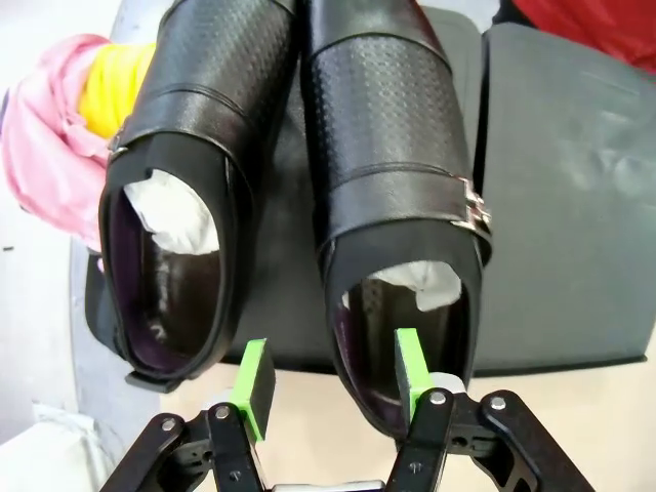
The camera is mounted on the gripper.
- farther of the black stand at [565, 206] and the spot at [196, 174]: black stand at [565, 206]
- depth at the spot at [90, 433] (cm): 123
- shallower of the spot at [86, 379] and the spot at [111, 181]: spot at [111, 181]
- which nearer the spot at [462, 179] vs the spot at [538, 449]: spot at [538, 449]
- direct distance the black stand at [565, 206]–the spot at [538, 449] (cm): 20
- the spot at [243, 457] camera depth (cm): 8
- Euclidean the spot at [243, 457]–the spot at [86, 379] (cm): 161
